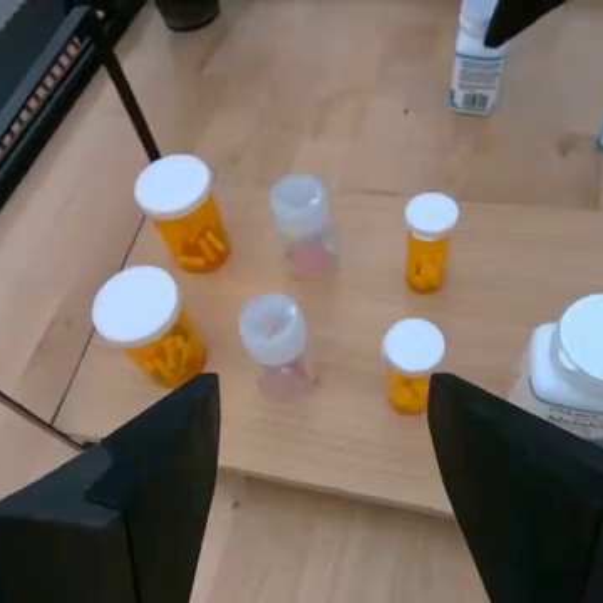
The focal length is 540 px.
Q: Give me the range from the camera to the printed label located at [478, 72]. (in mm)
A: The depth is 417 millimeters.
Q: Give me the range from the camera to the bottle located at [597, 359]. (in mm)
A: The depth is 200 millimeters.
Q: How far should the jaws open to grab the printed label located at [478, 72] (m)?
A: 0.035 meters or so.
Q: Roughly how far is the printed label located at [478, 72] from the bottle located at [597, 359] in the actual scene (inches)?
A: My estimate is 11.7 inches.
